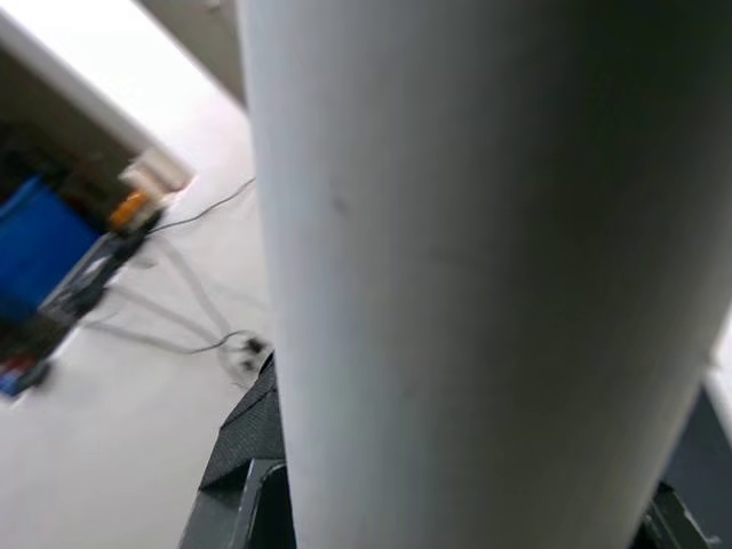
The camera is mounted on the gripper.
(1) What's the distance from my viewpoint to pixel (419, 184)?
Solution: 42 mm
(2) Between pixel (309, 461) and pixel (715, 204), what's closest to the camera?
Solution: Pixel (715, 204)
(3) Please give distance of the leg at pixel (480, 275) from pixel (715, 204).
Solution: 23 mm
